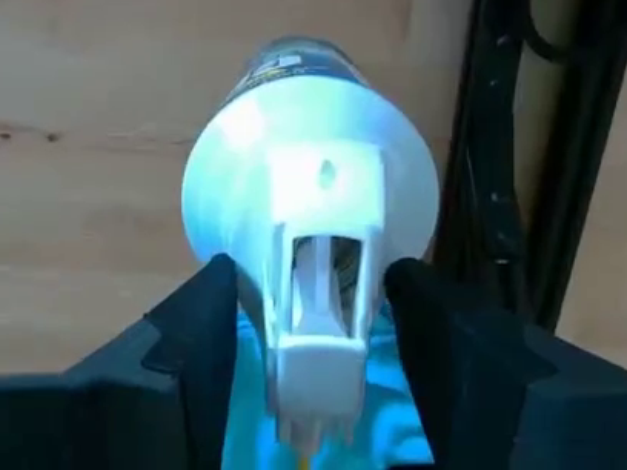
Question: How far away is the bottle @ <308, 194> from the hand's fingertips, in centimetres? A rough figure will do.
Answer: ~3 cm

